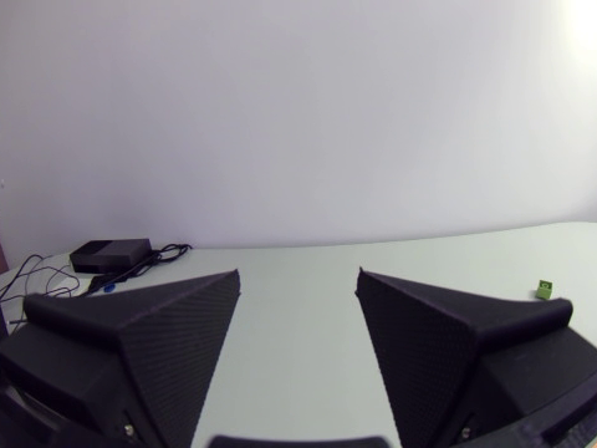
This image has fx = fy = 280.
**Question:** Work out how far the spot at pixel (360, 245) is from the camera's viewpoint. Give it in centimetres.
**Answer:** 68.8cm, roughly.

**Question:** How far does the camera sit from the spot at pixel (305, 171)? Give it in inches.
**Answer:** The camera is 26.1in from the spot at pixel (305, 171).

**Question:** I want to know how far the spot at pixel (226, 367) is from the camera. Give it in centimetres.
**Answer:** The depth is 34.7cm.

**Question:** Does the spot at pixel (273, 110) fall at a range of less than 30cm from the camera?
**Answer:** No

